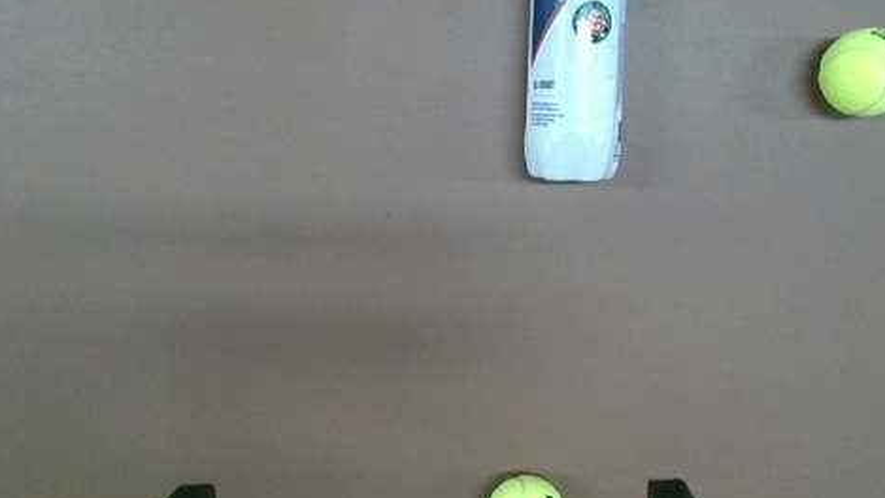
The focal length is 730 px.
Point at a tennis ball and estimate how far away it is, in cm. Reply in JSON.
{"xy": [868, 70], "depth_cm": 53.7}
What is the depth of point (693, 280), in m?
0.621
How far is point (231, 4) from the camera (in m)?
0.596
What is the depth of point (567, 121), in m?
0.537
